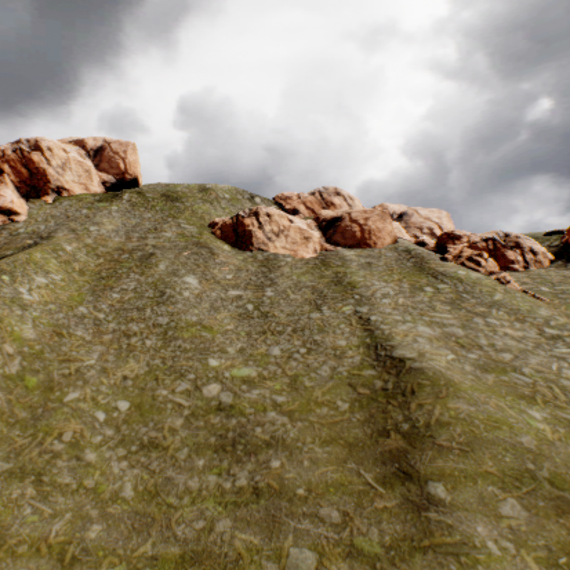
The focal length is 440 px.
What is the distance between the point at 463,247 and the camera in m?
52.1

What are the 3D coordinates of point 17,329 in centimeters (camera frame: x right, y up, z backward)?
(-2036, -331, -3228)

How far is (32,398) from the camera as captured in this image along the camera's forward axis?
27608 millimetres

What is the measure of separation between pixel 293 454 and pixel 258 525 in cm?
437

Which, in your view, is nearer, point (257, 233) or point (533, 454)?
point (533, 454)

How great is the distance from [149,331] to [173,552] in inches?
772

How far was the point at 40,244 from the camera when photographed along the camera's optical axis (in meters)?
50.4

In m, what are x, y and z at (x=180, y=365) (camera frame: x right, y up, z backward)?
(-7.72, -5.67, -32.23)

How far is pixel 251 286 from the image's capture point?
1809 inches

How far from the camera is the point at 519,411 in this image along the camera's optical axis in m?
25.7

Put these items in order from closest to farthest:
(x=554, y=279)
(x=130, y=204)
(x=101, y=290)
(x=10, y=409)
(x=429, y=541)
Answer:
(x=429, y=541) < (x=10, y=409) < (x=101, y=290) < (x=554, y=279) < (x=130, y=204)

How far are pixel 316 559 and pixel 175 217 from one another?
55732 millimetres

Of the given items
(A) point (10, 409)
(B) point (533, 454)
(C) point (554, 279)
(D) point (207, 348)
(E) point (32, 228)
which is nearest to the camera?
(B) point (533, 454)

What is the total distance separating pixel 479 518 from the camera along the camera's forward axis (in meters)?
19.5

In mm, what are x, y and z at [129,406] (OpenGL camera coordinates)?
(-9948, -7557, -28095)

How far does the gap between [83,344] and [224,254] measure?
23.8 m

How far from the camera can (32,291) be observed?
37.6 meters

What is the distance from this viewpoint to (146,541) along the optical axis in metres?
19.6

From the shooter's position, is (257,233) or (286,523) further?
(257,233)

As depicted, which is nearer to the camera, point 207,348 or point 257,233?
point 207,348

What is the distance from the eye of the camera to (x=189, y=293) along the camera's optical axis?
42.8 meters

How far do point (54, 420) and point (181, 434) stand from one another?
25.5ft

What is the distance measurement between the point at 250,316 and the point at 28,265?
22.2 m
